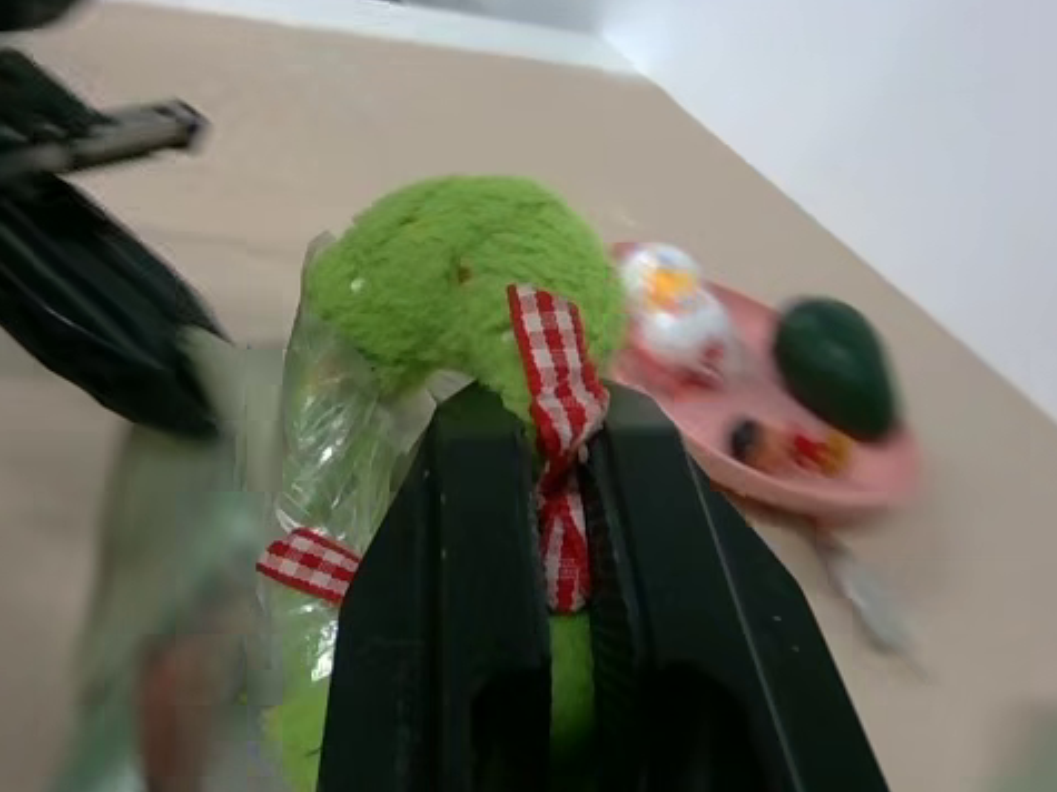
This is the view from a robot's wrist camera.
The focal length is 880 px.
Question: Compared to 3 centimetres, is the avocado toy at pixel (828, 352) wider? Answer yes or no.
Answer: Yes

Question: What's the range from the camera to the green plush keychain?
Answer: Approx. 10.6 centimetres

Question: Tell me how long the avocado toy at pixel (828, 352) is, end to end.
Answer: Approx. 8.4 centimetres

